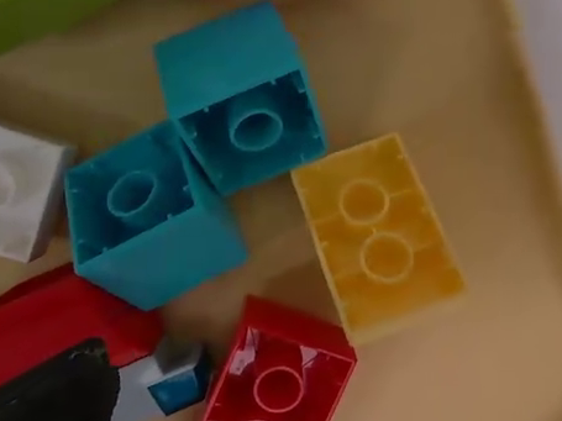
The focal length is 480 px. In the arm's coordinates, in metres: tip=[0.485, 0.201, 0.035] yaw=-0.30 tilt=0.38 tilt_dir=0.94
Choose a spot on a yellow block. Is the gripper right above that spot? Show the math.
Yellow block: at (379, 243)
Going straight down, the gripper lands at: (317, 289)
Gap right in the picture ≈ 0.014 m
Gap up in the picture ≈ 0.018 m
Picture right, in the arm's axes = (cos(yaw), sin(yaw)) = (cos(-0.30), sin(-0.30)) = (0.955, -0.296)
Picture up, in the arm's axes = (-sin(yaw), cos(yaw)) = (0.296, 0.955)
Move = gap right × picture right + gap up × picture up = 0.014 × (0.955, -0.296) + 0.018 × (0.296, 0.955) = (0.019, 0.013) m
Goal = tip + move = (0.485, 0.201) + (0.019, 0.013) = (0.504, 0.214) m
Length of the move = √(0.019² + 0.013²) = 0.023 m
Lined up (within 0.02 m)? 0.023 ≥ 0.02, so no
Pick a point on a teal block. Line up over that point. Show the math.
Teal block: at (230, 64)
Going straight down, the gripper lands at: (317, 289)
Gap right in the picture ≈ -0.021 m
Gap up in the picture ≈ 0.062 m
Picture right, in the arm's axes = (cos(yaw), sin(yaw)) = (cos(-0.30), sin(-0.30)) = (0.955, -0.296)
Picture up, in the arm's axes = (-sin(yaw), cos(yaw)) = (0.296, 0.955)
Move = gap right × picture right + gap up × picture up = -0.021 × (0.955, -0.296) + 0.062 × (0.296, 0.955) = (-0.002, 0.065) m
Goal = tip + move = (0.485, 0.201) + (-0.002, 0.065) = (0.483, 0.266) m
Length of the move = √((-0.002)² + 0.065²) = 0.065 m
Lined up before the move (within 0.02 m)? 0.065 ≥ 0.02, so no
